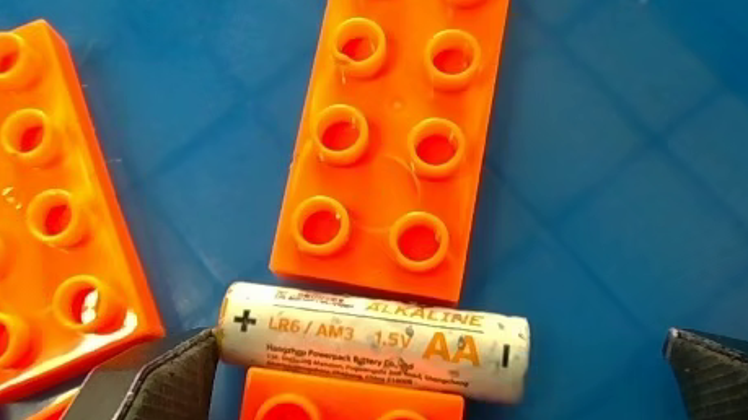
If a tool sweeps the battery at x=382, y=341 leftward in the camera image, does the battery at x=382, y=341 get closer to the orange brick at x=41, y=274?

yes

To make the orange brick at x=41, y=274's bounding box enclose the battery at x=382, y=341 as well, do you extend it on the left or right side?

right

